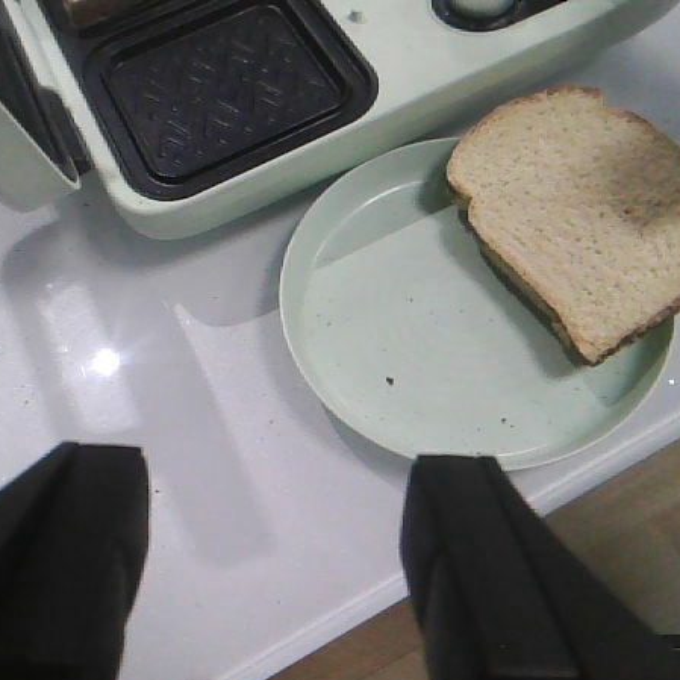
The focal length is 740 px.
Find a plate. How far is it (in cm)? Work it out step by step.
Position in the image: (409, 340)
Opposite edges: (312, 207), (591, 443)
Apparent size = √((591 - 312)² + (443 - 207)²) = 365 px
Actual size ≈ 18.0 cm
Depth = focal length × actual size / apparent size = 740 × 18.0 / 365 = 36.5 cm
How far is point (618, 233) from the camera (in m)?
0.370
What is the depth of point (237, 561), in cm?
34.3
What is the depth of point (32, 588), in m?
0.085
